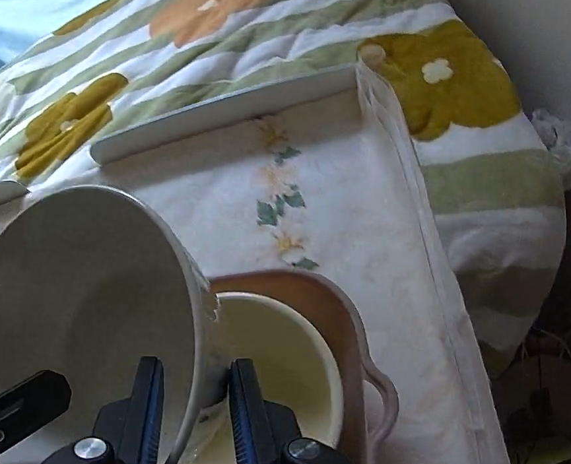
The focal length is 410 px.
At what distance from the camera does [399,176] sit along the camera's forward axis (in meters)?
0.28

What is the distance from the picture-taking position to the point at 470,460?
0.629 feet

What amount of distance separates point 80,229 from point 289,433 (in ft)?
0.34

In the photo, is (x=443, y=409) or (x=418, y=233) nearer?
(x=443, y=409)

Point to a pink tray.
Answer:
[362,339]

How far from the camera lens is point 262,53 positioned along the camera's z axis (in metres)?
0.70

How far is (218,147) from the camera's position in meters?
0.35

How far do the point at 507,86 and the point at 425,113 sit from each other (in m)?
0.14

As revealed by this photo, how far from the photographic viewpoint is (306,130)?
32.7 centimetres

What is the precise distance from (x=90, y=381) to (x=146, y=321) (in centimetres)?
3.6

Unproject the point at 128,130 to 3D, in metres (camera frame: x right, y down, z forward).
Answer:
(-0.146, -0.100, 0.359)

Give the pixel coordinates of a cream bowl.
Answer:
(284,354)

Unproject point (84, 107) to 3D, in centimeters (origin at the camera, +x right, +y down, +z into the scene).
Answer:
(-42.0, -28.1, 77.6)

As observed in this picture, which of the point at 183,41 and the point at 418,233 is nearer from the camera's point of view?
the point at 418,233

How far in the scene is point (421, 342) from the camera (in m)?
0.23

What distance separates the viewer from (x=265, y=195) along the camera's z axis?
0.31 metres

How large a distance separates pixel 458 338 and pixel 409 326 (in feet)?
0.11

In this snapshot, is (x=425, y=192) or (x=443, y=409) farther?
(x=425, y=192)

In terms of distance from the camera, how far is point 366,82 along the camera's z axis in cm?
31.6
